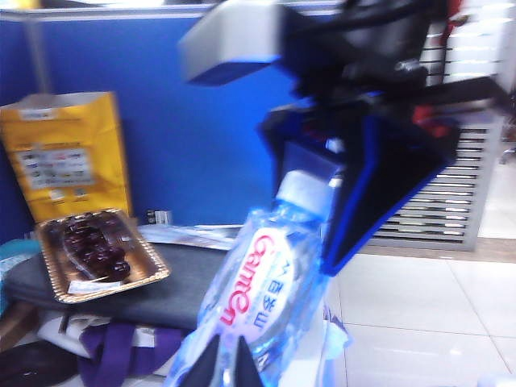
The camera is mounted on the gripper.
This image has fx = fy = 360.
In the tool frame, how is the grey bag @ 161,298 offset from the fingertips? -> left 13.2 cm, down 28.1 cm, forward 29.6 cm
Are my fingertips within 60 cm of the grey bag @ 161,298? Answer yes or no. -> yes
